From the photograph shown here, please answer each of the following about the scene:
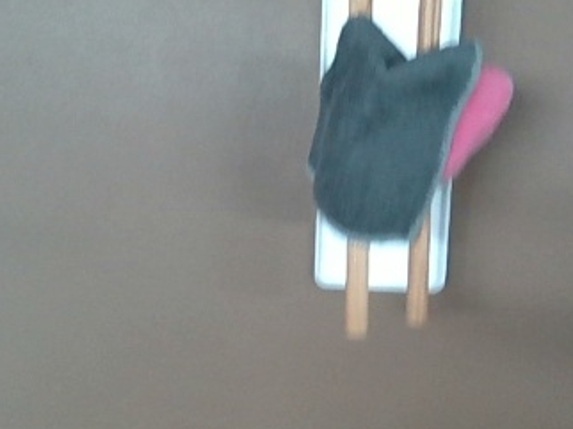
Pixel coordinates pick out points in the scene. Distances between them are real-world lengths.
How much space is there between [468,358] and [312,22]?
0.980ft

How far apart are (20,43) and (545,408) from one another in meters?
0.519

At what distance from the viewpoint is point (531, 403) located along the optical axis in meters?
0.554

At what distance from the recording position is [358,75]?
0.401 meters

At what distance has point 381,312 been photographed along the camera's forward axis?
563 mm

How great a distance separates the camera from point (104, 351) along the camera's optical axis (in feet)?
1.982

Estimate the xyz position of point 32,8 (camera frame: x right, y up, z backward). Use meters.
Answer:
(-0.196, 0.161, -0.570)

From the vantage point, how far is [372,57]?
39.5 centimetres

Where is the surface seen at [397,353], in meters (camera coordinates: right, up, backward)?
(0.093, -0.116, -0.566)

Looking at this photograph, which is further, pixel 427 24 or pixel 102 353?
pixel 102 353

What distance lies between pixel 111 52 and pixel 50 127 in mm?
79

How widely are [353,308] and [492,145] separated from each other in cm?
18.4

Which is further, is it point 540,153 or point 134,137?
point 134,137

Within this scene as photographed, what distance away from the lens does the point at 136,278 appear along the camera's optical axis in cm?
59.0

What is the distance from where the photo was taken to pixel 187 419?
60.2cm

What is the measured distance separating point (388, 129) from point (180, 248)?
0.240 metres

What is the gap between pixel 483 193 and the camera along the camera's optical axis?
53.6 cm

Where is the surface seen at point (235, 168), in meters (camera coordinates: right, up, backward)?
(-0.039, 0.037, -0.565)

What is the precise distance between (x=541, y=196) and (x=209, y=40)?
29.0cm

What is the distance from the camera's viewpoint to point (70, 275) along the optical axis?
598 mm

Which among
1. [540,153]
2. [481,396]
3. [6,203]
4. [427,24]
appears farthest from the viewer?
[6,203]

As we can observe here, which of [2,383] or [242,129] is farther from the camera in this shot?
[2,383]

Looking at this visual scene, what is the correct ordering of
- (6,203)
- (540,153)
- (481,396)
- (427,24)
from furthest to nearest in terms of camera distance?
1. (6,203)
2. (481,396)
3. (540,153)
4. (427,24)
